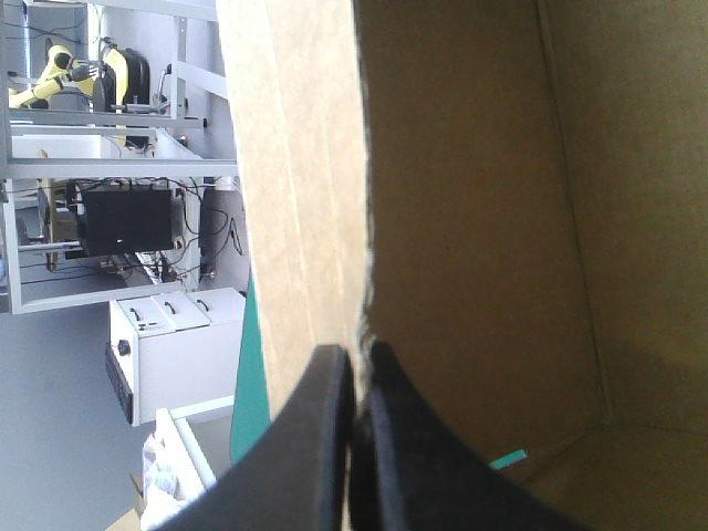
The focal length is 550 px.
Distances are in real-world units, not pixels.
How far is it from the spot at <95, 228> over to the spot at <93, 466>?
around 64.6 in
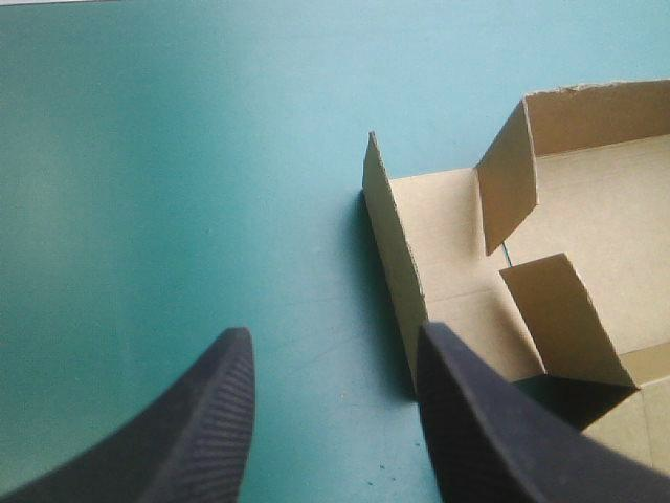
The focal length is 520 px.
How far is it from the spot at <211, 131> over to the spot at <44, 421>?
around 10.2 in
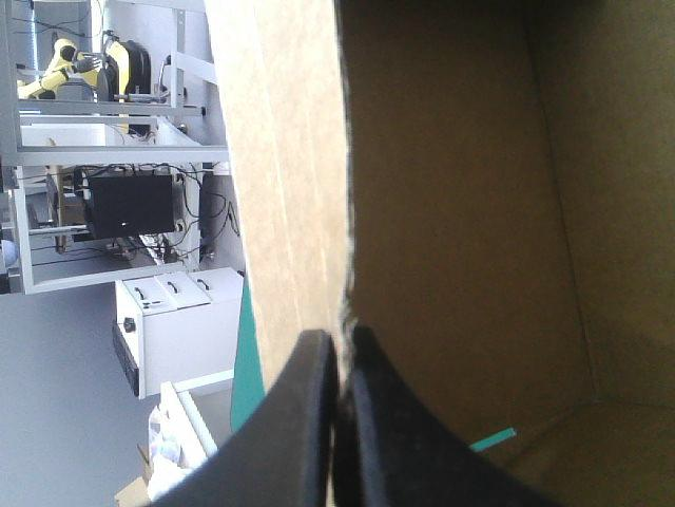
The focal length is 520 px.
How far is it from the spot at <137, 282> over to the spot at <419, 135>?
around 140.2 in
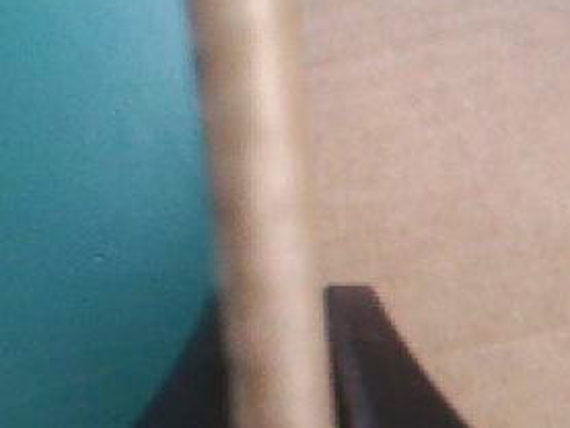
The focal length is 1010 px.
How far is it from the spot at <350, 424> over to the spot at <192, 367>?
around 0.7 in
